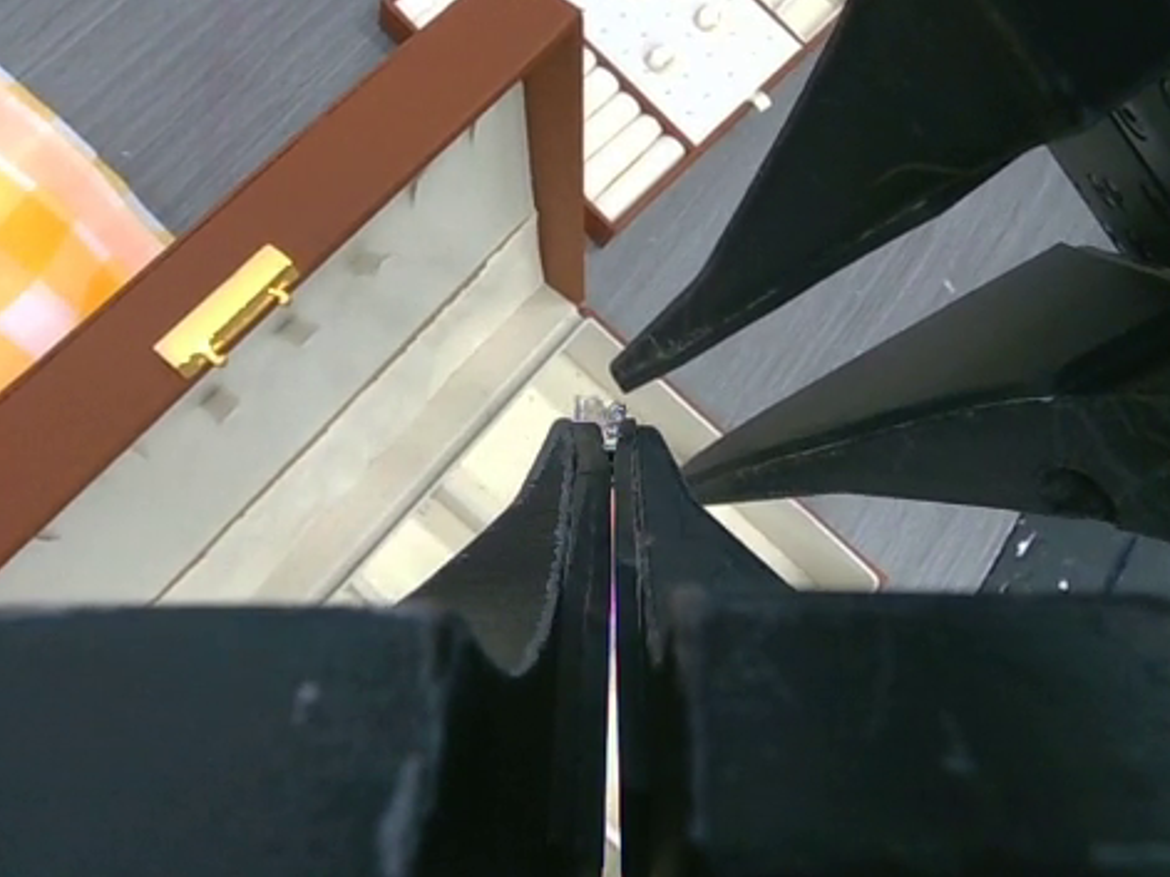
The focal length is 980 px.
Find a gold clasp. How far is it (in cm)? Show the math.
Position in the image: (204, 336)
Edges: (175, 366), (289, 262)
Size in pixels = √((289 − 175)² + (366 − 262)²) = 154 px
Actual size ≈ 3.1 cm
Depth = focal length × actual size ÷ size in pixels = 980 × 3.1 ÷ 154 = 19.7 cm
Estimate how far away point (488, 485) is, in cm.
42.7
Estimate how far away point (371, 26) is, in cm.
47.4
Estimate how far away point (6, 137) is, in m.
0.41
